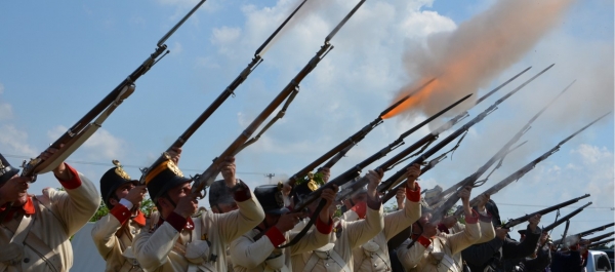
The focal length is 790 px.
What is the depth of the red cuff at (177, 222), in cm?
653.5
